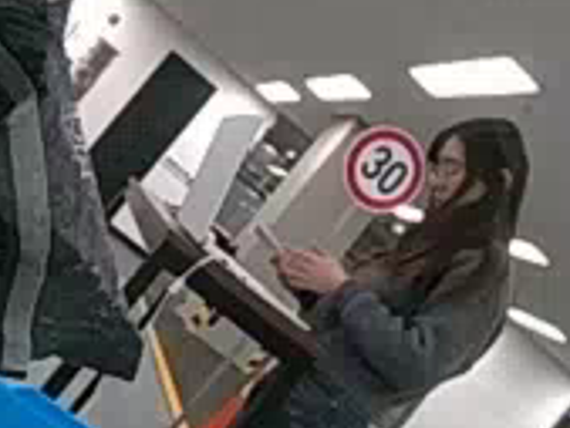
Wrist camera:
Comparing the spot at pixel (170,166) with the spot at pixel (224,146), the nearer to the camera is the spot at pixel (224,146).
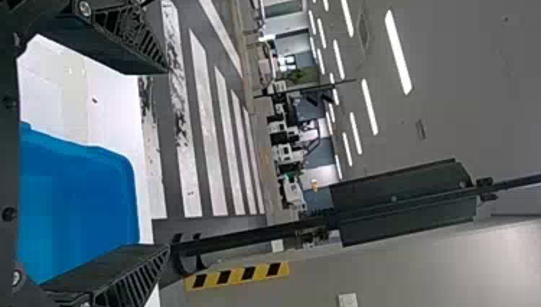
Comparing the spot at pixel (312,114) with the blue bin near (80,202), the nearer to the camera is the blue bin near (80,202).
